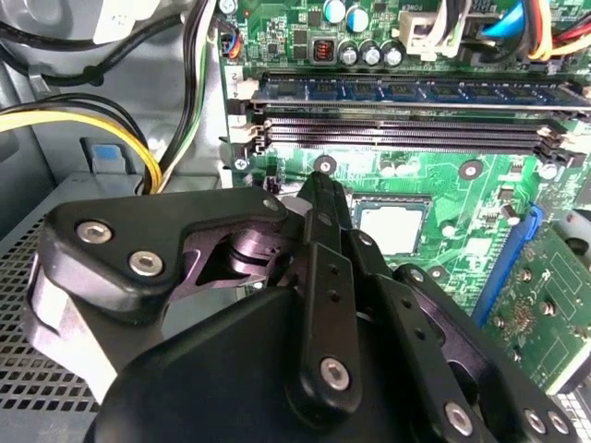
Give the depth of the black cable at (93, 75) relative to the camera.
17.2cm

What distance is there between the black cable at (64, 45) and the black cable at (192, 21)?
5.5cm

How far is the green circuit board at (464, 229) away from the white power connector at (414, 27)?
12.3cm

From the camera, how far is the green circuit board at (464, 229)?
21.0cm

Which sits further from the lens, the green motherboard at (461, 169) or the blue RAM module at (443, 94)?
the green motherboard

